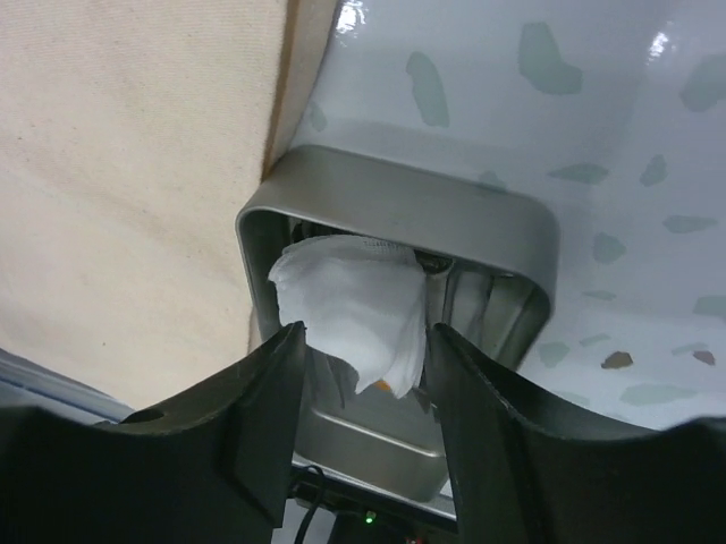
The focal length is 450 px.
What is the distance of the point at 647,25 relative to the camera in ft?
0.28

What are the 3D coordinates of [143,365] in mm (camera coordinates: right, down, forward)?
(-163, 62, 315)

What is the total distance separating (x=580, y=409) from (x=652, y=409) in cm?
12.2

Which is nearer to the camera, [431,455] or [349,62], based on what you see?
[349,62]

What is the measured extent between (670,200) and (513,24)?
59mm

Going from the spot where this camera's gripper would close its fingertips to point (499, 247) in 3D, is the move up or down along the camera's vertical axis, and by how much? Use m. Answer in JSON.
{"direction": "up", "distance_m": 0.026}

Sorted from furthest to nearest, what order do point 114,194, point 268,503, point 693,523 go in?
point 114,194, point 268,503, point 693,523

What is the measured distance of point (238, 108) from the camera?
118 mm

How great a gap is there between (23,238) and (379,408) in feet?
0.68

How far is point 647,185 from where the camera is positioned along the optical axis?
0.11 meters

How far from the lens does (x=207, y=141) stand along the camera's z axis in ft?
0.44

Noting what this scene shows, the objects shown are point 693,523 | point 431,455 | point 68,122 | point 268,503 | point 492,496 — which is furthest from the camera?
point 431,455

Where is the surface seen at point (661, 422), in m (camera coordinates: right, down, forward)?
(0.116, 0.057, 0.176)

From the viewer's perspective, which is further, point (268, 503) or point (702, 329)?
point (702, 329)

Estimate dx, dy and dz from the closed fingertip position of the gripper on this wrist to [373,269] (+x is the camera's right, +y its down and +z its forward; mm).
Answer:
(2, -21, -6)

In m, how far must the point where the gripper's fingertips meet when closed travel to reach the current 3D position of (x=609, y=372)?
0.09

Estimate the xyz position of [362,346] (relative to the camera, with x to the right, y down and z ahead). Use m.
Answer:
(-0.003, 0.023, 0.156)

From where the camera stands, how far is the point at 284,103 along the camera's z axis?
112 millimetres

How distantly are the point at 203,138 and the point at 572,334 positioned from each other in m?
0.14

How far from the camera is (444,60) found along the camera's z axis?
0.10 m

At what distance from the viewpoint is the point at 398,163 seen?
125 millimetres

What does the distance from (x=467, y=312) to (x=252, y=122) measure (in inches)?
3.77

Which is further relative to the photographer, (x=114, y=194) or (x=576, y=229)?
(x=114, y=194)

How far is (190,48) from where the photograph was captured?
4.44 inches

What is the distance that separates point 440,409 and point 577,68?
9.5cm

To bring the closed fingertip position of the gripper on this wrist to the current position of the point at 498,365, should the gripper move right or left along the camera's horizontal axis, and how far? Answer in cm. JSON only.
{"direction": "right", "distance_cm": 3.1}

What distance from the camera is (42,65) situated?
135 mm
